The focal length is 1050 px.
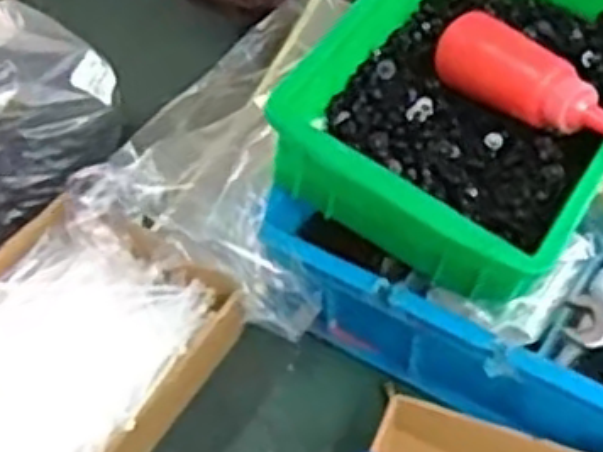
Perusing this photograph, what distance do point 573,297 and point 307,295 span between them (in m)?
0.16

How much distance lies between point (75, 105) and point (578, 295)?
33.2 cm

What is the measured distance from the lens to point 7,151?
0.67 meters

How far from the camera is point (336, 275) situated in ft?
2.02

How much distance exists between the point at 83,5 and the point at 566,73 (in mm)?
460

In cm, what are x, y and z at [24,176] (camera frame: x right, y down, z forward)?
(-18.1, -3.2, 68.3)

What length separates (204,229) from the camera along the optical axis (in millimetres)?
563

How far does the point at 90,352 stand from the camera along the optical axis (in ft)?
2.08

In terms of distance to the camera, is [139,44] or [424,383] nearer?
[424,383]

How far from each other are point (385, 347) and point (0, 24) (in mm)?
309

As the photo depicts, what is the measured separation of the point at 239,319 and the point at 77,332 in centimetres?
9.9

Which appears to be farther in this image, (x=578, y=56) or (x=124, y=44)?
(x=124, y=44)

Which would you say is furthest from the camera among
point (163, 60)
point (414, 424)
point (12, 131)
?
point (163, 60)

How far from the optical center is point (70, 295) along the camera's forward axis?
2.134ft

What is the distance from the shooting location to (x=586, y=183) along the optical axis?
0.58 metres

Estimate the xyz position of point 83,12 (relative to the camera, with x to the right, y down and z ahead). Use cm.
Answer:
(-18.7, -18.3, 89.6)

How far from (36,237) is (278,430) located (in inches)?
7.86

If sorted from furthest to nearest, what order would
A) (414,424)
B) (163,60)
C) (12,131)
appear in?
(163,60) → (12,131) → (414,424)

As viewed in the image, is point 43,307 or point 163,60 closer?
point 43,307

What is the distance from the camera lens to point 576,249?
0.62 m

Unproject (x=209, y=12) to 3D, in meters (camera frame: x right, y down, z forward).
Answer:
(-0.076, -0.175, 0.858)

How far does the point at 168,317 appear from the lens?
0.65 meters

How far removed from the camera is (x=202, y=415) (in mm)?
656
